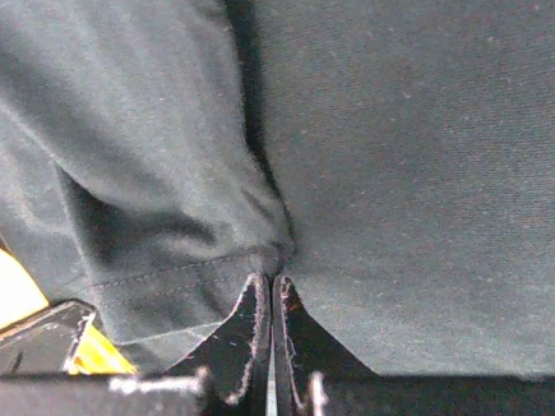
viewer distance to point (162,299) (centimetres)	16.3
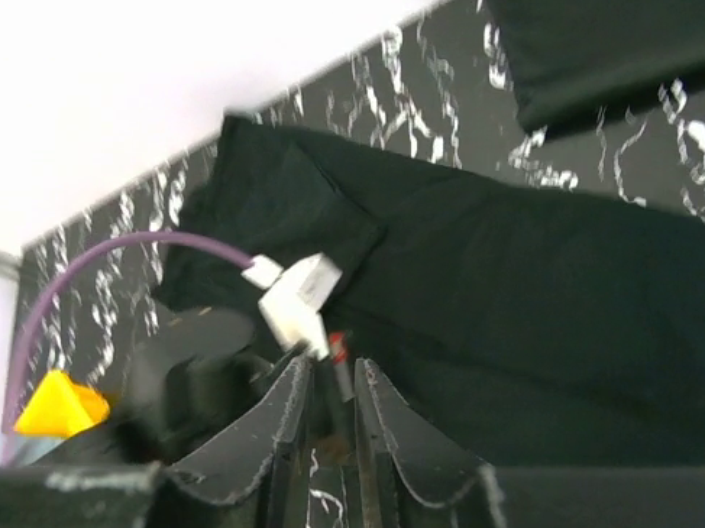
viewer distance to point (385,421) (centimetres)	9.7
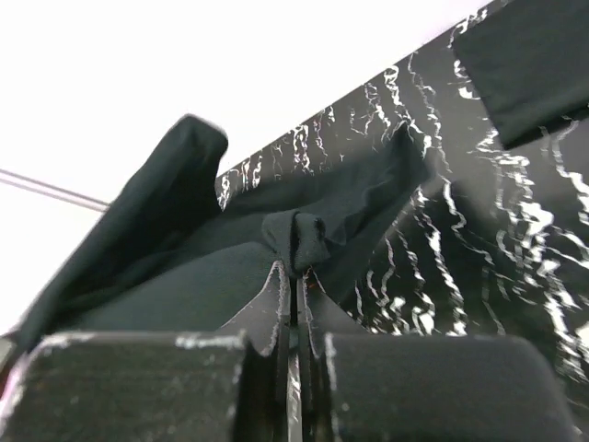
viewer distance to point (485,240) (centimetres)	46.1
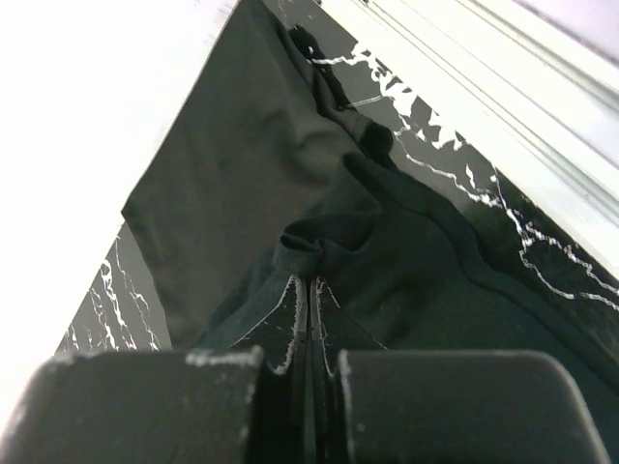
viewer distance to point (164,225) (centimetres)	33.9
